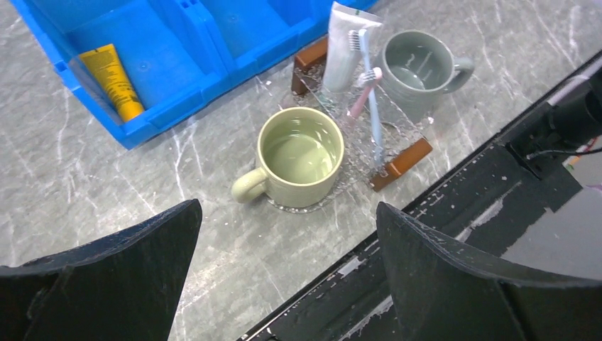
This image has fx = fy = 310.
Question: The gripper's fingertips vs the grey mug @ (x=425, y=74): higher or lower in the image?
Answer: Lower.

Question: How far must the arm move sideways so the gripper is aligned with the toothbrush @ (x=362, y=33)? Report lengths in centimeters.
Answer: Right by 6.2 centimeters.

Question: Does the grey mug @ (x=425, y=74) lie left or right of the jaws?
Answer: Right.

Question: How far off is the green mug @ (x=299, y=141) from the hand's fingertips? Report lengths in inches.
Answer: 10.2 inches.

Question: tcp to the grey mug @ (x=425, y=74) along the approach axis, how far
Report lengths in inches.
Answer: 12.0 inches.

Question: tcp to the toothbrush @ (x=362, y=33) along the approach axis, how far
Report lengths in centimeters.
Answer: 19.7 centimeters.

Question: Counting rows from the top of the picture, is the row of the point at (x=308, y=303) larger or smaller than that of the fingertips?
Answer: Larger.

